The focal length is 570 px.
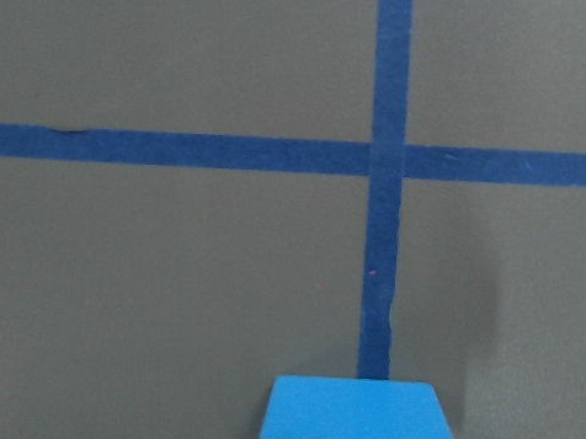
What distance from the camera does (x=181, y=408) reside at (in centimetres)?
18.3

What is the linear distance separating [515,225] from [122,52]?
129 mm

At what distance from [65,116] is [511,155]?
135mm

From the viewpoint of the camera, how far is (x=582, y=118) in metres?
0.165

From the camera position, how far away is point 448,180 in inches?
6.66

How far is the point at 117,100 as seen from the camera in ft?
0.565

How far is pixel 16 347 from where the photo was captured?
0.183 meters

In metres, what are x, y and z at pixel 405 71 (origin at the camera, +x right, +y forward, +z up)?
(0.033, 0.166, 0.044)

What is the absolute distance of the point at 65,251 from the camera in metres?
0.179

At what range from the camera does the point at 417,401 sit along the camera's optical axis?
0.152 m

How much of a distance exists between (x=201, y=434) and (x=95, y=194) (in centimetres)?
8.3

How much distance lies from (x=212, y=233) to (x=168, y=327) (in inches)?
1.31

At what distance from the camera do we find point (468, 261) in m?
0.172

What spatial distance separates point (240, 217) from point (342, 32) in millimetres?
63

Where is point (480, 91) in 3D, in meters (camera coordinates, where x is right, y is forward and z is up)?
(0.056, 0.166, 0.038)

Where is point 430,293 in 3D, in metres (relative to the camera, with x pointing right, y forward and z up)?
(0.042, 0.174, -0.023)

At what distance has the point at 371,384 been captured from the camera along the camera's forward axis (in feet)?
0.537

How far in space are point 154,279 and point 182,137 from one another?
0.045 m
